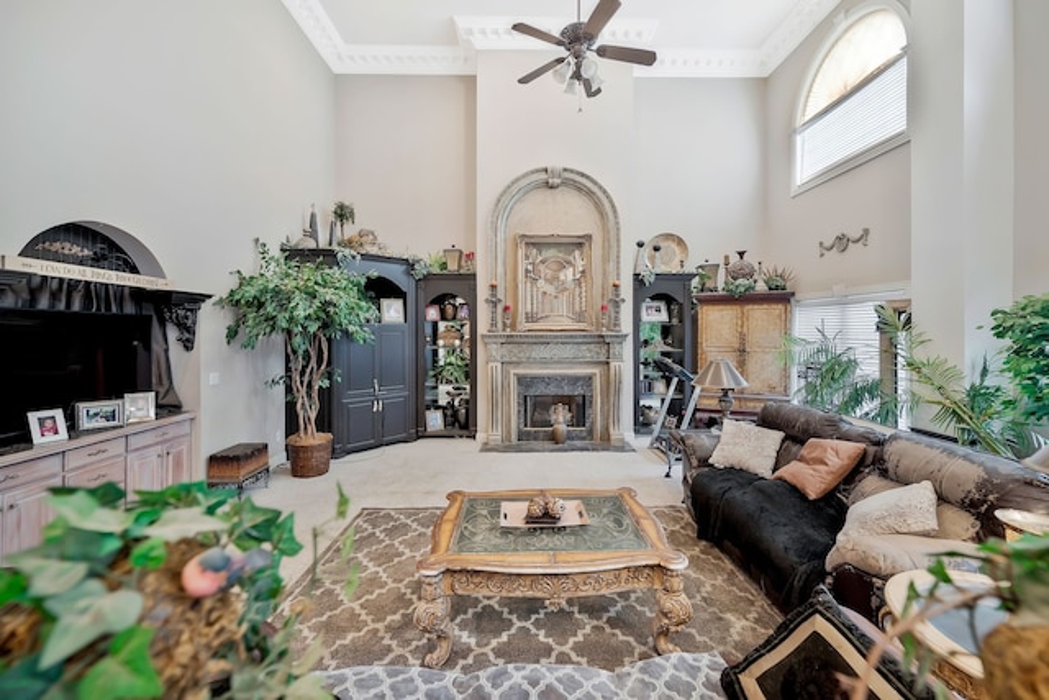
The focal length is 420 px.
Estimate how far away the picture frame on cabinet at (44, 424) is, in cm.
236.3
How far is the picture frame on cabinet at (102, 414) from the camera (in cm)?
269.5
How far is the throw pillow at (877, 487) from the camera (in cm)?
232.6
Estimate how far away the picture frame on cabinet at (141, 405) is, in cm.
297.0
